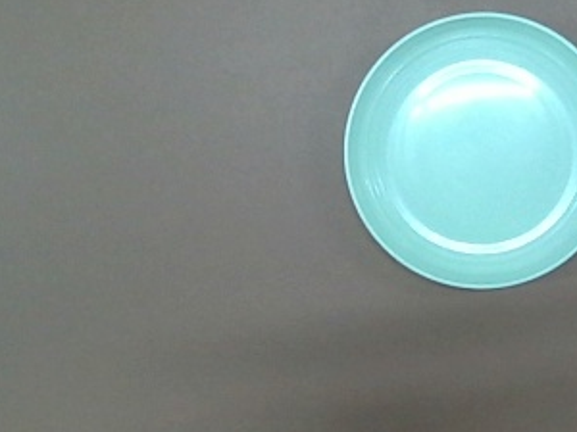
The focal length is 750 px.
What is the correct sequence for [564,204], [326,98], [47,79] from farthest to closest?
[47,79] > [326,98] > [564,204]

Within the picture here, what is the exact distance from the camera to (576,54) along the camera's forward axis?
496 mm

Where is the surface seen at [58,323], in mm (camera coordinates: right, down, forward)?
(-173, 83, 613)

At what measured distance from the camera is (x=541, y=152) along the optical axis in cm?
52.4

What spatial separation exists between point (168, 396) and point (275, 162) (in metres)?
0.200

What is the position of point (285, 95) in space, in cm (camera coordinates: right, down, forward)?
(-0.1, -9.0, 56.4)

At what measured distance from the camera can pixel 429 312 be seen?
556mm

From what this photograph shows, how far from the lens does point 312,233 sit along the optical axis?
569mm

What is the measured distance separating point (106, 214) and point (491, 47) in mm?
315

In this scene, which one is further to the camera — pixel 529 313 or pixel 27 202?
pixel 27 202

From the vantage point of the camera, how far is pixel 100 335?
60.7 centimetres

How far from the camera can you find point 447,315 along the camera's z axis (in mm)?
554

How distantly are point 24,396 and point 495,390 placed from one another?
1.198 feet

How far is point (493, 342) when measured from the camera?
0.548 meters

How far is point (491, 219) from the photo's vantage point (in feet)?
1.755

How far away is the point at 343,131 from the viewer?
1.832 feet

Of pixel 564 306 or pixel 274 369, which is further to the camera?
pixel 274 369

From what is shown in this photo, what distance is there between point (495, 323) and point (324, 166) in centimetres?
17.5

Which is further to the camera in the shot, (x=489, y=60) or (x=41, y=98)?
(x=41, y=98)

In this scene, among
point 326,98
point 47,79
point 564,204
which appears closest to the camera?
point 564,204

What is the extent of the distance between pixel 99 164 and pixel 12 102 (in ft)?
0.262

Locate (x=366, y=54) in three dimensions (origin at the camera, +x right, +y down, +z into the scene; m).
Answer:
(0.058, -0.120, 0.551)

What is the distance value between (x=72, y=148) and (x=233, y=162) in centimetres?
12.3
